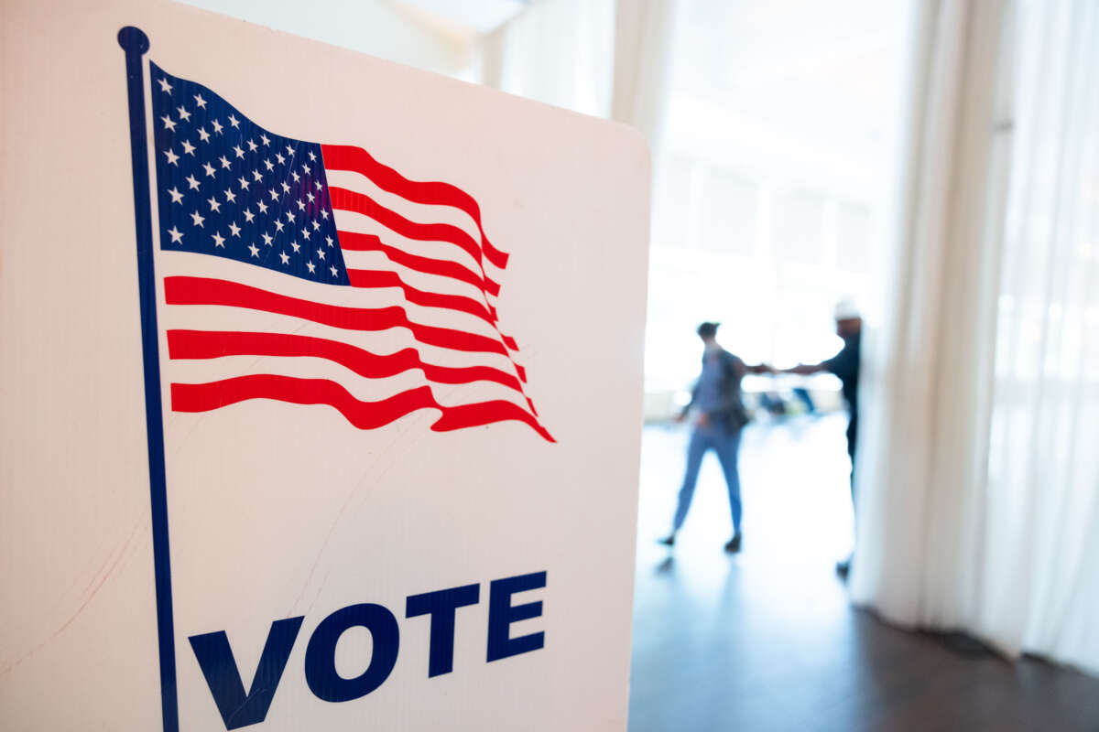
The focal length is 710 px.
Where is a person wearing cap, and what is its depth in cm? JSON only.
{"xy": [845, 376], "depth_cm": 455.6}
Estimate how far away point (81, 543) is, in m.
1.64
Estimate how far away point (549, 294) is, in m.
2.00
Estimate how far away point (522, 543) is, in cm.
201.1
